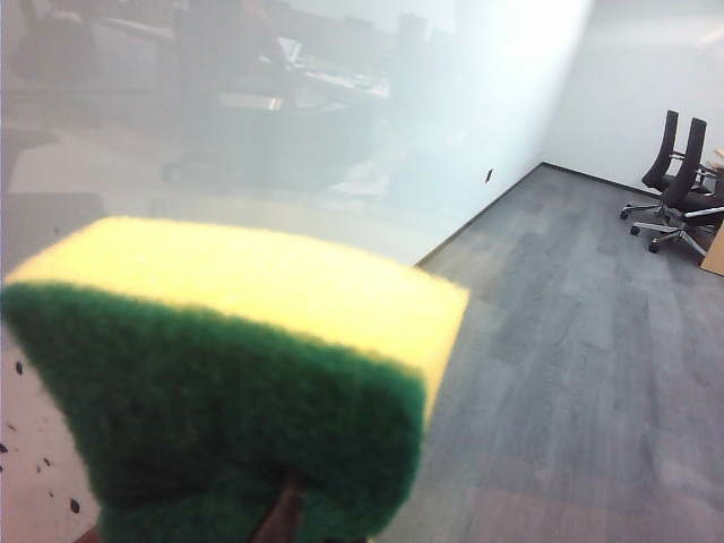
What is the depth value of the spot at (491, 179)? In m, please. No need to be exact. roughly 3.51 m
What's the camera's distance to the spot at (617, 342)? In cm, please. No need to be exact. roughly 253 cm
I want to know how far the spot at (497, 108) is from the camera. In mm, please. roughly 2724 mm
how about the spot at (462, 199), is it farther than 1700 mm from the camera yes
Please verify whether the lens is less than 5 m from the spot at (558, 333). yes
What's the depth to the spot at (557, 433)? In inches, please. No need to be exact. roughly 70 in
